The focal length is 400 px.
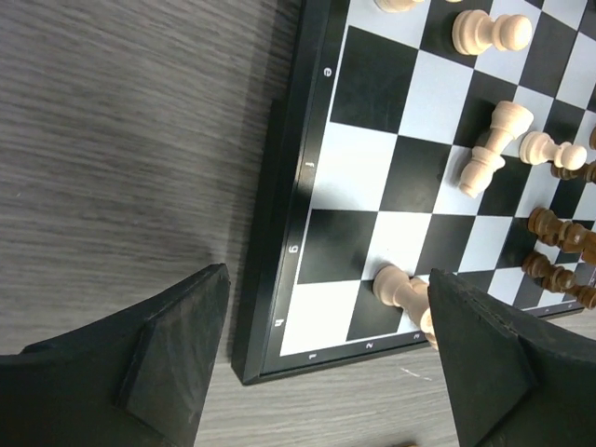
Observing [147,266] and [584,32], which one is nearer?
[147,266]

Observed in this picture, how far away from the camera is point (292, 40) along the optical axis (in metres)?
0.140

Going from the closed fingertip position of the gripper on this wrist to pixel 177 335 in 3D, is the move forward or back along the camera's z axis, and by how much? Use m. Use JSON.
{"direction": "back", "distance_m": 0.045}

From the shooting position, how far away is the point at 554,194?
219 millimetres

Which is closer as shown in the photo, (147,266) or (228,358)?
(147,266)

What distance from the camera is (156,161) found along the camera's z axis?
0.444ft

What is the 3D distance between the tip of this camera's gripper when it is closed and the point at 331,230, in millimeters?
18

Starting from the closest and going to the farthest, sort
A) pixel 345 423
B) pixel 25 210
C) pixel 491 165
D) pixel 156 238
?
pixel 25 210, pixel 156 238, pixel 491 165, pixel 345 423

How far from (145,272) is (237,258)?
0.033m

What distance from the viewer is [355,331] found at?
0.600 feet

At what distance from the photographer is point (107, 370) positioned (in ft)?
0.240

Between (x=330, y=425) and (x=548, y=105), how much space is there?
206 millimetres

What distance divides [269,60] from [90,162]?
0.066 meters

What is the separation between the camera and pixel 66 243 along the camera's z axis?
133 mm

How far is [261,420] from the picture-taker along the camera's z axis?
20.0 centimetres

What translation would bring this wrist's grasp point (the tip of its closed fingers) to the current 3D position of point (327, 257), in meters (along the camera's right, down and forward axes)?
(0.001, -0.005, 0.012)

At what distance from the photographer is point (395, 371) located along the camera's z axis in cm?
23.6

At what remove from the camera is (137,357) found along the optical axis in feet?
0.274

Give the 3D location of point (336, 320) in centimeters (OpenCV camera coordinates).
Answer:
(1.7, 4.2, 17.5)

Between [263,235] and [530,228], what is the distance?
0.160 meters

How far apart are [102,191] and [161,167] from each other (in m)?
0.019

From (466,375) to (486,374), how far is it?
0.051 feet

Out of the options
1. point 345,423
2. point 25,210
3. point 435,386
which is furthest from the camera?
point 435,386

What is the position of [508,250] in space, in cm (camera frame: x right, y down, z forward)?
(11.9, 1.5, 21.7)

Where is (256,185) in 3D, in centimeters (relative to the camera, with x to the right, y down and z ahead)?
(-1.5, -1.4, 15.4)

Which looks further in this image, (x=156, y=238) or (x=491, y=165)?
(x=491, y=165)

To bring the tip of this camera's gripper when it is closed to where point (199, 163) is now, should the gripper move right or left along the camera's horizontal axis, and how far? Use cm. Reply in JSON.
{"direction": "left", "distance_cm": 4.4}
